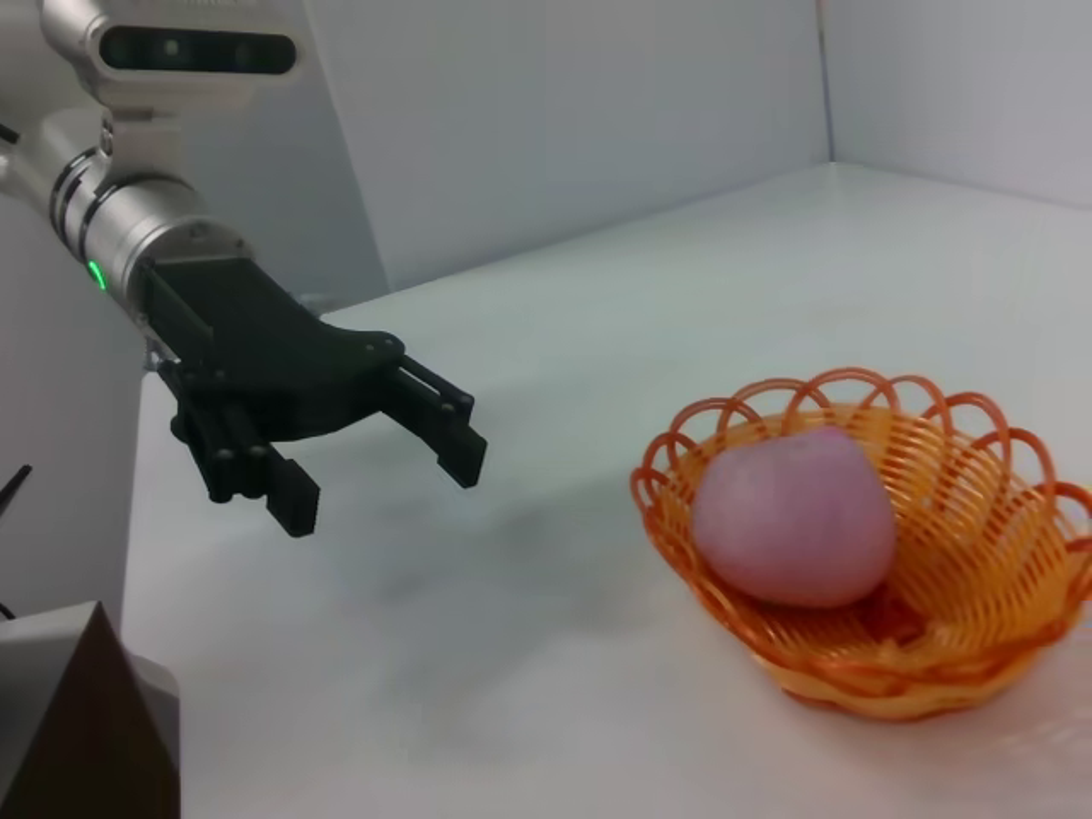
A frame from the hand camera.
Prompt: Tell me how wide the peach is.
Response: ~6.0 centimetres

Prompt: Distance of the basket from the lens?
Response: ~30.1 centimetres

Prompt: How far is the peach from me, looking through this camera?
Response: ~30.4 centimetres

